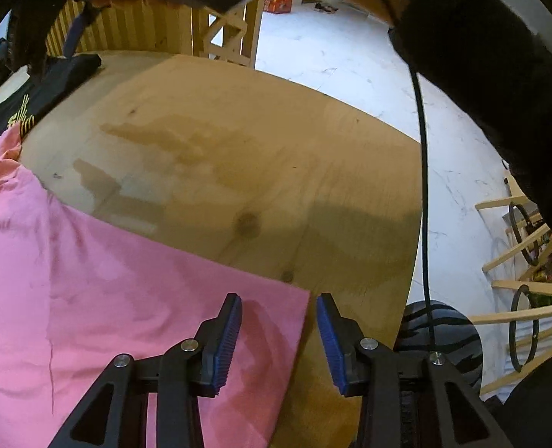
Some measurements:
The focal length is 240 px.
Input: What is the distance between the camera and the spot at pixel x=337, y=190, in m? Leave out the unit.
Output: 0.172
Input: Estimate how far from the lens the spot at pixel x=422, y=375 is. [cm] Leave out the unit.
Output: 5.8
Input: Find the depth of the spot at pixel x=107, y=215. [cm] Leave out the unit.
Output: 14.3
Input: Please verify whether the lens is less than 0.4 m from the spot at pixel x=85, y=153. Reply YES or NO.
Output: YES
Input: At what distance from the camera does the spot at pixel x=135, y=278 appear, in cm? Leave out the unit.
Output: 12.7
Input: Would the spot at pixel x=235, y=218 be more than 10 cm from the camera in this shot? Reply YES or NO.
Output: YES
